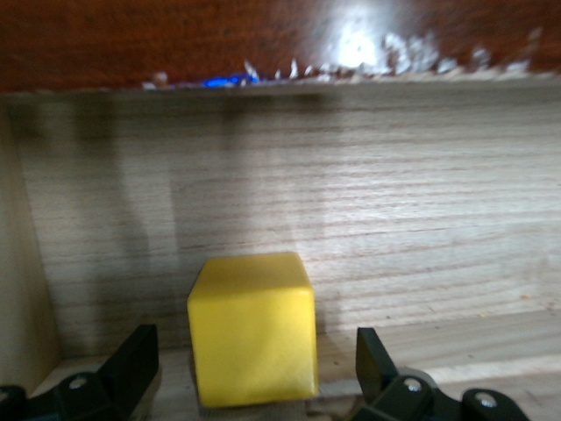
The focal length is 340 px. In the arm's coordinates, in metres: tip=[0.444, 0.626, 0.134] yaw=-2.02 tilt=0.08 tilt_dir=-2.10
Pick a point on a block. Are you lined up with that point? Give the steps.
Block: at (253, 330)
Spot straight below the gripper: (260, 335)
Offset right in the picture ≈ -0.002 m
Offset up in the picture ≈ 0.017 m
Picture right, in the arm's axes = (cos(yaw), sin(yaw)) = (cos(-2.02), sin(-2.02)) = (-0.434, -0.901)
Picture up, in the arm's axes = (-sin(yaw), cos(yaw)) = (0.901, -0.434)
Move = offset right × picture right + offset up × picture up = -0.002 × (-0.434, -0.901) + 0.017 × (0.901, -0.434) = (0.016, -0.006) m
Target = tip + move = (0.444, 0.626) + (0.016, -0.006) = (0.460, 0.620) m
Distance to move = √(0.016² + (-0.006)²) = 0.017 m
Lined up (within 0.02 m)? 0.017 < 0.02, so yes
